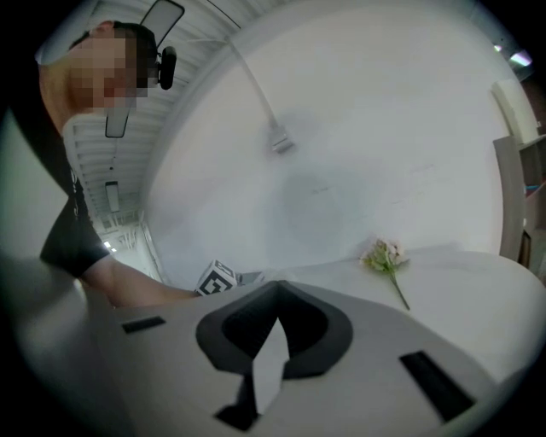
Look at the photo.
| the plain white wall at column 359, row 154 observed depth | 412 millimeters. |
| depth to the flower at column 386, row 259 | 314 millimeters. |
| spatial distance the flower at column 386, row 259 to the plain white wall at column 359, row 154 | 383 millimeters. |
